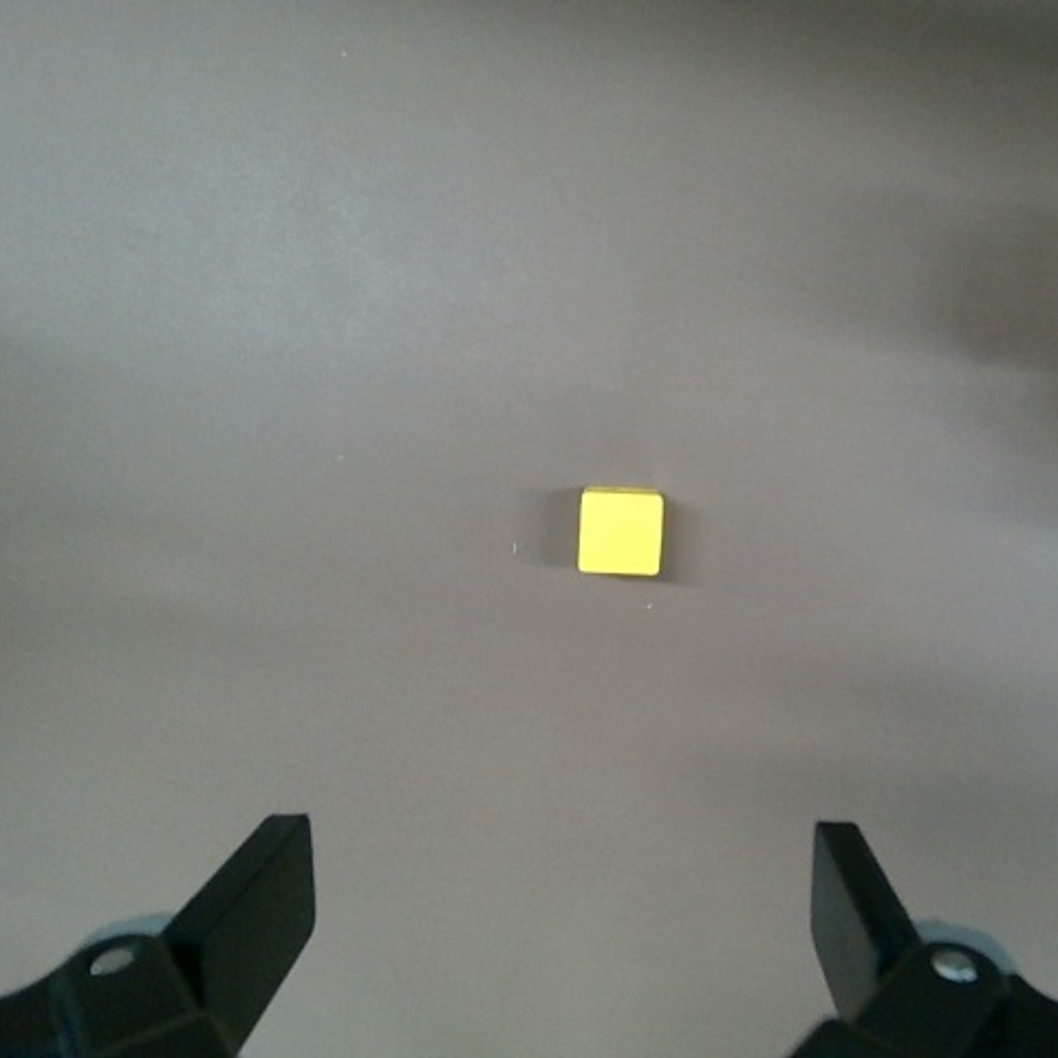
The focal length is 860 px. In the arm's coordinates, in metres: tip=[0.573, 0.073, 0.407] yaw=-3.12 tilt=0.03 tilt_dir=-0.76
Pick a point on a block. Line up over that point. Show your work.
Block: at (624, 534)
Spot straight below the gripper: (618, 575)
Offset right in the image: about 0.005 m
Offset up in the image: about 0.025 m
Image right, in the arm's axes = (cos(yaw), sin(yaw)) = (cos(-3.12), sin(-3.12)) = (-1.000, -0.022)
Image up, in the arm's axes = (-sin(yaw), cos(yaw)) = (0.022, -1.000)
Move = offset right * image right + offset up * image up = 0.005 * (-1.000, -0.022) + 0.025 * (0.022, -1.000) = (-0.004, -0.025) m
New position = tip + move = (0.573, 0.073) + (-0.004, -0.025) = (0.569, 0.048) m
Distance to move = sqrt((-0.004)^2 + (-0.025)^2) = 0.025 m
Lined up to begin with (within 0.02 m)? 0.025 >= 0.02, so no
